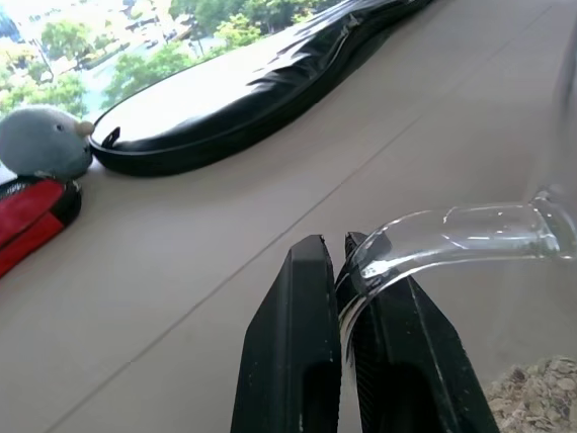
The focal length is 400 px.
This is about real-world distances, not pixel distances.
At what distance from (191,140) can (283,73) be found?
10.4cm

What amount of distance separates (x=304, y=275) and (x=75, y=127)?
34.3 cm

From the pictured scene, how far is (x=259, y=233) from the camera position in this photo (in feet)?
0.715

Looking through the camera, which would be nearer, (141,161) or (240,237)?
(240,237)

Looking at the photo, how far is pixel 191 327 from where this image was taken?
0.176 meters

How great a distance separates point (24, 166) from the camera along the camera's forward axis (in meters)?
0.325

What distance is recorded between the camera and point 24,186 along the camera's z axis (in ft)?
1.005

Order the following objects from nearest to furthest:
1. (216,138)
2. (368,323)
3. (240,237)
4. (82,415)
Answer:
(368,323) < (82,415) < (240,237) < (216,138)

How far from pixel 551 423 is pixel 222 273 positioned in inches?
5.63

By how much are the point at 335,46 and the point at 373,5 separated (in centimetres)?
8.3

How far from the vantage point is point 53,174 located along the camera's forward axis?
335mm

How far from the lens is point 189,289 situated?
0.645ft

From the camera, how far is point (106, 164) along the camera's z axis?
332 mm

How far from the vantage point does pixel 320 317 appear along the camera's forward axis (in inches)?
2.55

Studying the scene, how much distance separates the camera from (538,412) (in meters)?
0.112

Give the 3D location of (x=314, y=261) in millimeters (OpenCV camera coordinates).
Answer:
(5, 9, 76)

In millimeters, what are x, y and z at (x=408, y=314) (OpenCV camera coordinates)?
(20, 16, 67)

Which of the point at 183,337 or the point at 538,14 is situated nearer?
the point at 183,337

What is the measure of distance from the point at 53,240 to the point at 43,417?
14.5cm

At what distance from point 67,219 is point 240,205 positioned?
5.32 inches

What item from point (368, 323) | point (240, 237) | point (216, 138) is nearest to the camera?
point (368, 323)

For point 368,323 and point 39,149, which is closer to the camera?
point 368,323

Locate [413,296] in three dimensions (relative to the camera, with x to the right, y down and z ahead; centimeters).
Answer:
(2.2, 1.4, 6.9)
